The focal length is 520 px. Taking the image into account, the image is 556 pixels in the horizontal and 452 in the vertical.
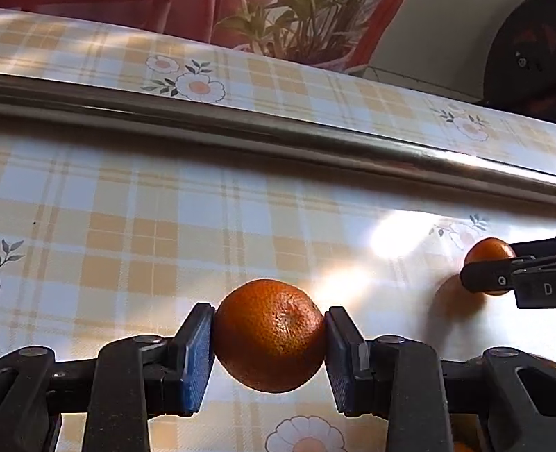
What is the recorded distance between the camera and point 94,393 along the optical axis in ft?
0.266

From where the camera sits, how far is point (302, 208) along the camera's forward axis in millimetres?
331

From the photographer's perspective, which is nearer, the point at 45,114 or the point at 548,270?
the point at 548,270

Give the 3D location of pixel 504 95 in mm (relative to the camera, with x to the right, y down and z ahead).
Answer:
(642, -360, 1338)

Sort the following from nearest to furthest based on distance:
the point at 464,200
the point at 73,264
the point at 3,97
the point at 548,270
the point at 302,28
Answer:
the point at 548,270 < the point at 73,264 < the point at 3,97 < the point at 464,200 < the point at 302,28

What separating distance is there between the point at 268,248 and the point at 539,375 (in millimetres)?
221

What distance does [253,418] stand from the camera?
0.228m

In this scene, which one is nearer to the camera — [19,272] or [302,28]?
[19,272]

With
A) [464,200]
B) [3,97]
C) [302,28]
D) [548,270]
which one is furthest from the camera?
[302,28]

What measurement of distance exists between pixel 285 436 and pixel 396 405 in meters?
0.161

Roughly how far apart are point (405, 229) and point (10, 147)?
26.3 cm

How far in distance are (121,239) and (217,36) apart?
1.929 ft

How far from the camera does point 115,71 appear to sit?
365mm

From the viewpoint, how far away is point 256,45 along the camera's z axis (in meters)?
0.854

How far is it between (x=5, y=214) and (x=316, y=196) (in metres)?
0.194

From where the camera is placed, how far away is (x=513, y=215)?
0.404 m

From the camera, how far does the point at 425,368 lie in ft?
0.305

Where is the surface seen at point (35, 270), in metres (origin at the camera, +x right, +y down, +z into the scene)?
(-0.120, 0.023, 0.239)

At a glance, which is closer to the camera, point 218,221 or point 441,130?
point 218,221

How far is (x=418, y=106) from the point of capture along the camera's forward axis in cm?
47.9

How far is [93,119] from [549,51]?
1.268 meters

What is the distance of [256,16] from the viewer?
80.0 centimetres

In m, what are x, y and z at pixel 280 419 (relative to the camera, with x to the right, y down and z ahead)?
(0.002, 0.090, 0.232)
